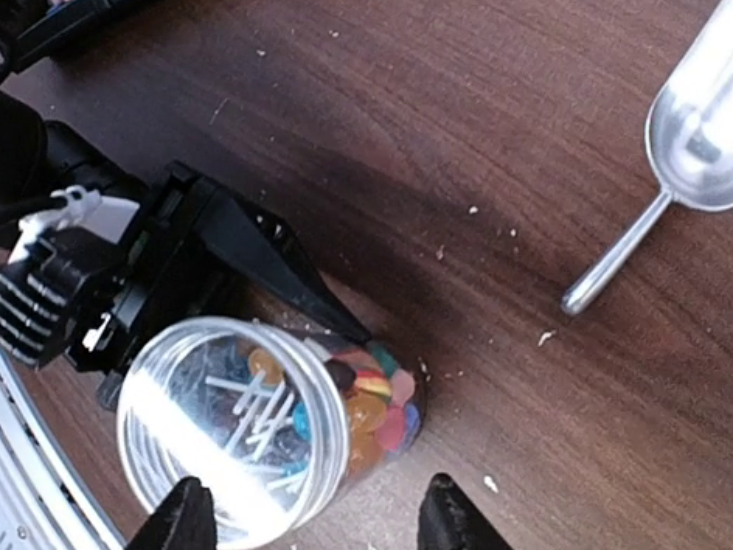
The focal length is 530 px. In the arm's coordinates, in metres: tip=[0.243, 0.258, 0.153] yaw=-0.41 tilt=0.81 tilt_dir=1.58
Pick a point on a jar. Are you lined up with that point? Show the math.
Jar: pixel (275, 415)
Spot straight below the gripper: (442, 430)
Error right in the image ≈ -0.025 m
Error up in the image ≈ 0.015 m
Image right, in the arm's axes = (cos(yaw), sin(yaw)) = (cos(-0.41), sin(-0.41)) = (0.917, -0.399)
Image up, in the arm's axes = (-sin(yaw), cos(yaw)) = (0.399, 0.917)
Move = error right × image right + error up × image up = -0.025 × (0.917, -0.399) + 0.015 × (0.399, 0.917) = (-0.017, 0.024) m
Goal = tip + move = (0.243, 0.258) + (-0.017, 0.024) = (0.226, 0.282) m
Length of the move = √((-0.017)² + 0.024²) = 0.029 m
Lined up (within 0.02 m)? 0.029 ≥ 0.02, so no
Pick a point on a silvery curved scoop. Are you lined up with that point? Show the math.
Silvery curved scoop: pixel (721, 121)
Spot straight below the gripper: (442, 430)
Error right in the image ≈ 0.143 m
Error up in the image ≈ 0.113 m
Image right, in the arm's axes = (cos(yaw), sin(yaw)) = (cos(-0.41), sin(-0.41)) = (0.917, -0.399)
Image up, in the arm's axes = (-sin(yaw), cos(yaw)) = (0.399, 0.917)
Move = error right × image right + error up × image up = 0.143 × (0.917, -0.399) + 0.113 × (0.399, 0.917) = (0.176, 0.047) m
Goal = tip + move = (0.243, 0.258) + (0.176, 0.047) = (0.419, 0.305) m
Length of the move = √(0.176² + 0.047²) = 0.182 m
Lined up (within 0.02 m)? 0.182 ≥ 0.02, so no
